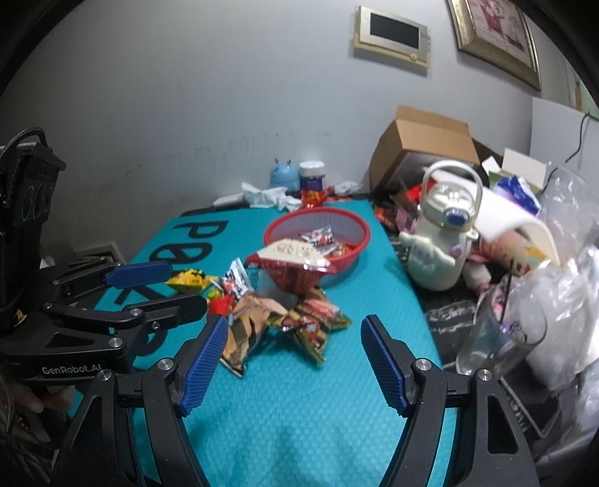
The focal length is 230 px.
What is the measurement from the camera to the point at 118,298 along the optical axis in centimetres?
36.5

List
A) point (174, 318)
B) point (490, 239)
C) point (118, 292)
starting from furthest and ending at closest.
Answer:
1. point (118, 292)
2. point (490, 239)
3. point (174, 318)

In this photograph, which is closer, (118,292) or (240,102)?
(118,292)

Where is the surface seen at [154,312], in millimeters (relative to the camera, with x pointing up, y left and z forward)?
(-32, 78, 108)

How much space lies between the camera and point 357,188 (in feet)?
1.990

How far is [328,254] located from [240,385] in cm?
26.7

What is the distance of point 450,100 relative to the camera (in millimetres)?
478

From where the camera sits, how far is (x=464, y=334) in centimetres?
24.9

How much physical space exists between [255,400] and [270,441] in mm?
53

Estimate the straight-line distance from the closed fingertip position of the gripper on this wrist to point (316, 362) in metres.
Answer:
0.155

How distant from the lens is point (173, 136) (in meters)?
0.579

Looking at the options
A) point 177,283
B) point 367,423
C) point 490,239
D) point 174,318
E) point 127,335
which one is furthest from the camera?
point 177,283

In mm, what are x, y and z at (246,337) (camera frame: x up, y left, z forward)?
(-96, 57, 253)

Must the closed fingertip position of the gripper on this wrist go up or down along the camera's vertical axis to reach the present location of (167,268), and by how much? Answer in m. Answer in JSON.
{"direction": "up", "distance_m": 0.026}

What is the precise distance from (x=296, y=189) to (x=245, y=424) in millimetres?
555

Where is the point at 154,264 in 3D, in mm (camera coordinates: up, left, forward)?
(-7, 116, 165)

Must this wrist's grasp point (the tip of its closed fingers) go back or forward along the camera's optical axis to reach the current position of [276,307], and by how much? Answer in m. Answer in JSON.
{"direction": "forward", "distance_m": 0.132}

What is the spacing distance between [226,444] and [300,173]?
0.613 metres

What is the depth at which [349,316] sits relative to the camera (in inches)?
11.88

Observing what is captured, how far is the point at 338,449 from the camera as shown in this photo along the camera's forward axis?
0.538 feet

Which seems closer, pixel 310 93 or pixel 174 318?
pixel 174 318

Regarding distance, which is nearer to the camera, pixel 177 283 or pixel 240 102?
pixel 177 283

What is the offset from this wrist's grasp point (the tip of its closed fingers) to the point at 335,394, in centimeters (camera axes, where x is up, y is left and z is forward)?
(-11.5, -4.3, 8.7)

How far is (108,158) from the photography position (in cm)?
59.2

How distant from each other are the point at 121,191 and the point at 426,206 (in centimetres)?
94.4

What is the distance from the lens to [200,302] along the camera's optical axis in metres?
0.133

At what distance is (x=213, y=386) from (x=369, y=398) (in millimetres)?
180
